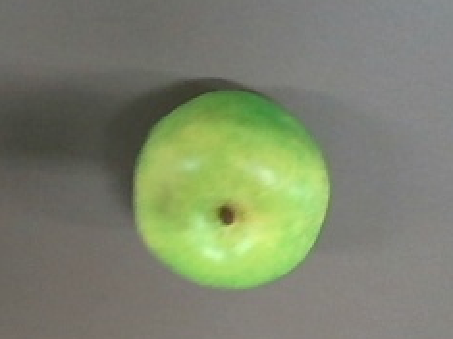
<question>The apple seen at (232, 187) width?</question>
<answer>Close to 8.1 cm.</answer>
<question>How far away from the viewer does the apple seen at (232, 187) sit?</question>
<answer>That's 29.5 cm.</answer>
